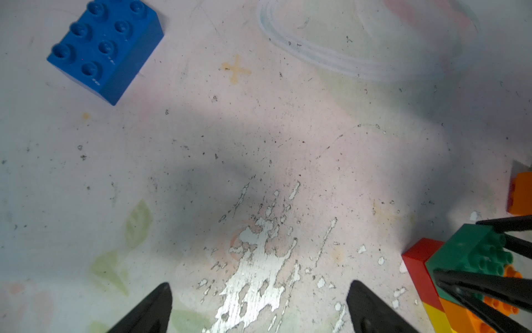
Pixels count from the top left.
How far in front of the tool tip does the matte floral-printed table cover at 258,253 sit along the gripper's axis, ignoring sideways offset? Something like 4.6 centimetres.
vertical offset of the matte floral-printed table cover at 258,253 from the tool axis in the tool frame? It's 3.0 centimetres down.
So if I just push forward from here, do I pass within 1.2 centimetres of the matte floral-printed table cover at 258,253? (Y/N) N.
